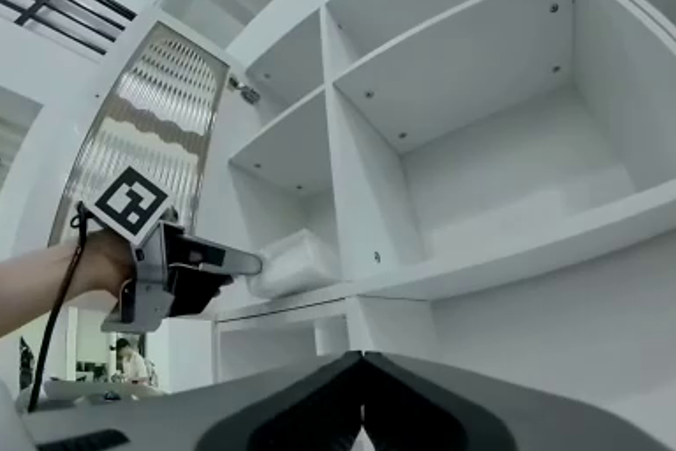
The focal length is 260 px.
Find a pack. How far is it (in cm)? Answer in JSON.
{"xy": [294, 261], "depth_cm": 28.3}
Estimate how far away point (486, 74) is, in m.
0.388
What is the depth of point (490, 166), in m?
0.460
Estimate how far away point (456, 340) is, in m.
0.417
